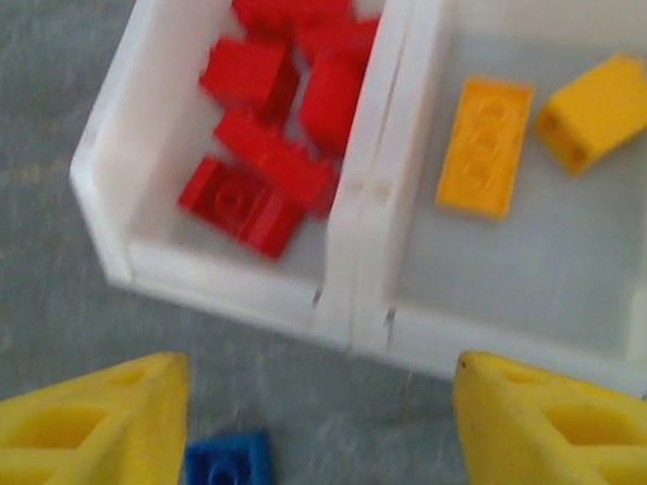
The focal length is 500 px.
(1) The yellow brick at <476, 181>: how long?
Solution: Approx. 0.065 m.
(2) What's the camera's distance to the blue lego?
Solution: Approx. 0.209 m.
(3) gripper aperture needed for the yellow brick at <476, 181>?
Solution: Approx. 0.032 m.
